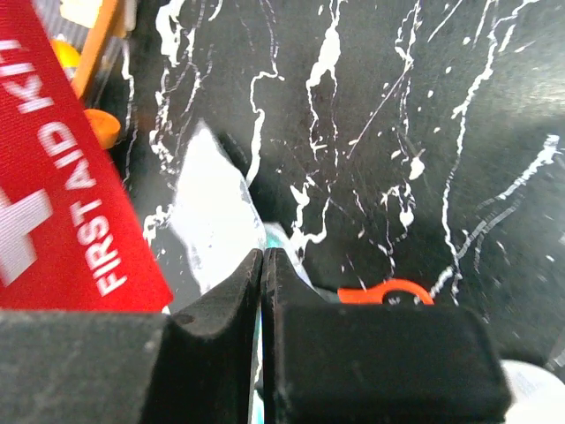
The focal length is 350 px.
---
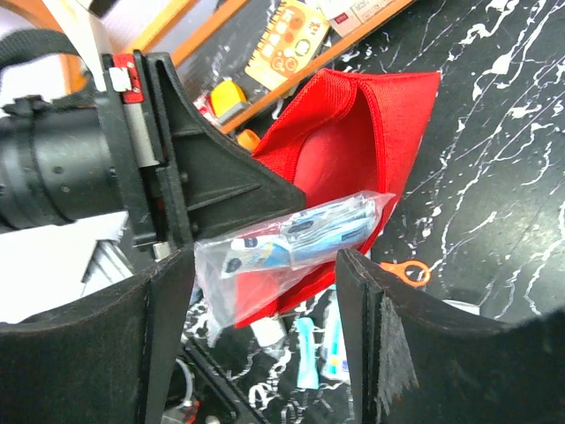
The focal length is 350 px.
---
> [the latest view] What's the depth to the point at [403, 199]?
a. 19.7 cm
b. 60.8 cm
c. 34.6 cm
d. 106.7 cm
c
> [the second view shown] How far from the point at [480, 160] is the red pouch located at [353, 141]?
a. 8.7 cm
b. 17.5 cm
b
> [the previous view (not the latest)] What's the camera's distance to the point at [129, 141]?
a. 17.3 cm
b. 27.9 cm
b
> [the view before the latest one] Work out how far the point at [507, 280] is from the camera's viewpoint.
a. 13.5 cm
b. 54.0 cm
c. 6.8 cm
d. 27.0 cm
a
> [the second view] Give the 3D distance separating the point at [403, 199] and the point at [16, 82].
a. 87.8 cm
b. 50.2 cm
b
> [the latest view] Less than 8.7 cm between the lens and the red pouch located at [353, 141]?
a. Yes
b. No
b
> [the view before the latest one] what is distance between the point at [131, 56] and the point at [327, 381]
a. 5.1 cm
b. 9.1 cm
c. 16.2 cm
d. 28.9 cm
d
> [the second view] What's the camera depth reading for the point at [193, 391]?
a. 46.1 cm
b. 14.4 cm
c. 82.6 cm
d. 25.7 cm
a
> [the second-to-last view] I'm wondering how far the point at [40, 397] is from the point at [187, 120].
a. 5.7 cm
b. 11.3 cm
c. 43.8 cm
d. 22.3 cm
d
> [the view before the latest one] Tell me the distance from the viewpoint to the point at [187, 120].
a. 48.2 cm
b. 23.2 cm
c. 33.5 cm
b
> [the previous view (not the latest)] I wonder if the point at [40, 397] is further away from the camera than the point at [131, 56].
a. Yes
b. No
b
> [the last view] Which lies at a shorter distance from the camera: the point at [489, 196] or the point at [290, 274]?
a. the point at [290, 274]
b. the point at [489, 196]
a
